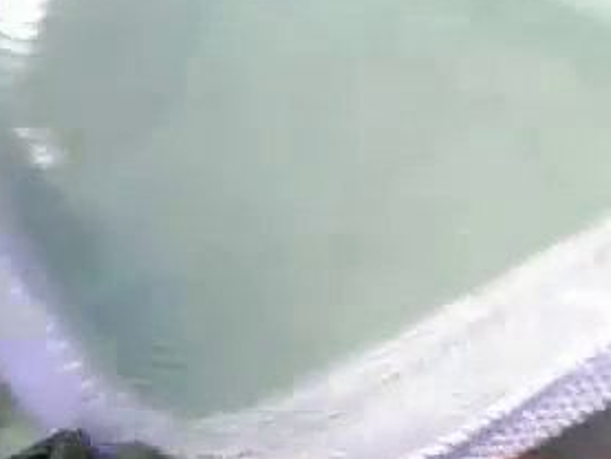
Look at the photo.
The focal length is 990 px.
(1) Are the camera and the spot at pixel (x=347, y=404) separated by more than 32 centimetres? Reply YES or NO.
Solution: NO
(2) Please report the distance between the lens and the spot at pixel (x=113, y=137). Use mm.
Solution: I'd estimate 133 millimetres.
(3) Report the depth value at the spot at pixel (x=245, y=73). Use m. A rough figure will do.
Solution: Roughly 0.13 metres from the viewpoint.
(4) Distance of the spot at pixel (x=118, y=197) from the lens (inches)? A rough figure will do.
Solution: 5 inches from the camera.
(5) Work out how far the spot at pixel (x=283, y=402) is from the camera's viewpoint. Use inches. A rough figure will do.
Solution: Around 5 inches.
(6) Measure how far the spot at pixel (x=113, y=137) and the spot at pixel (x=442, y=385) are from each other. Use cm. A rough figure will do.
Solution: The distance is about 6 centimetres.
